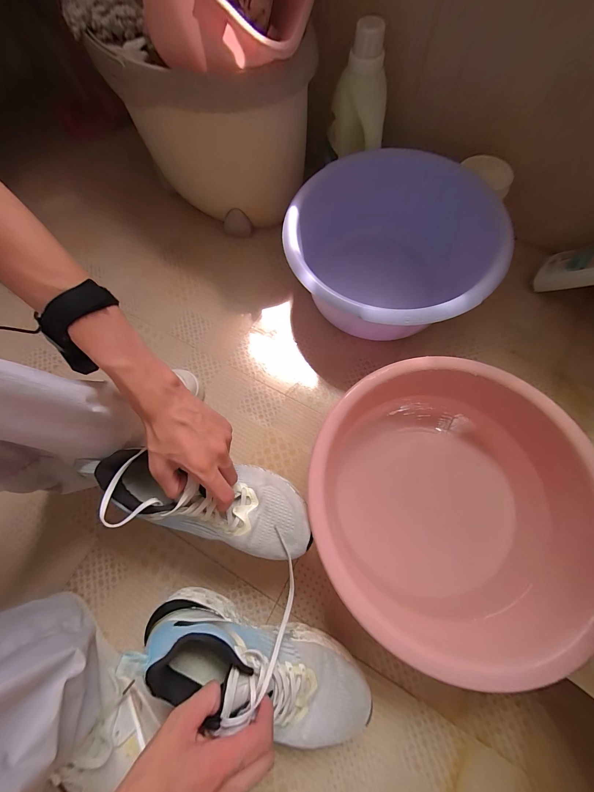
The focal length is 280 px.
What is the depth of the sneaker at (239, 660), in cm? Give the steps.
Edge pixels: (143, 638), (370, 719)
Physical span parallel to the image plane ≈ 27.7 cm
Apparent span = √((370 - 143)² + (719 - 638)²) = 241 px
Distance = focal length × physical span / apparent span = 280 × 27.7 / 241 = 32.2 cm
